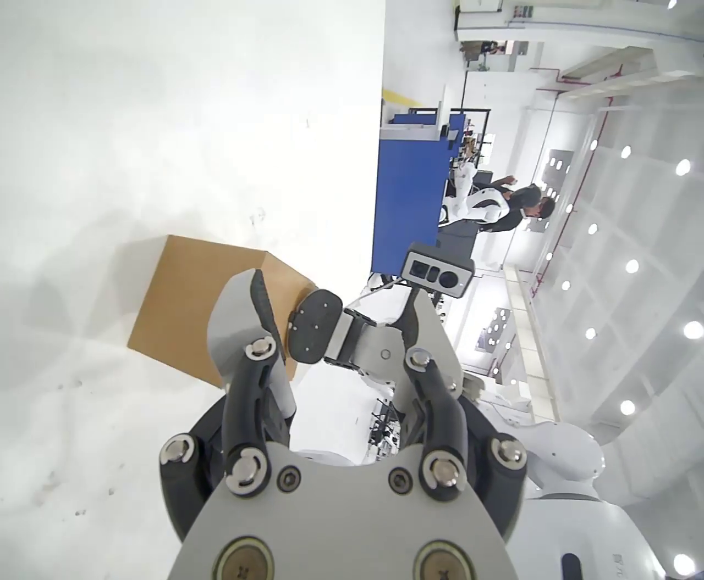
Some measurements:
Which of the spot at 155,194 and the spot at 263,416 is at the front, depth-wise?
The spot at 263,416.
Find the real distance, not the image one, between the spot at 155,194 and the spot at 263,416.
16.5 cm.
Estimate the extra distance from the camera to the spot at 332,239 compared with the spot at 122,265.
28.0 cm.
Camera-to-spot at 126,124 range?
13.8 cm.
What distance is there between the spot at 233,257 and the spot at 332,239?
28.7 cm.
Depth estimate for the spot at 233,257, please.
16.0 cm.
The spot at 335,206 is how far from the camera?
41.8 cm.
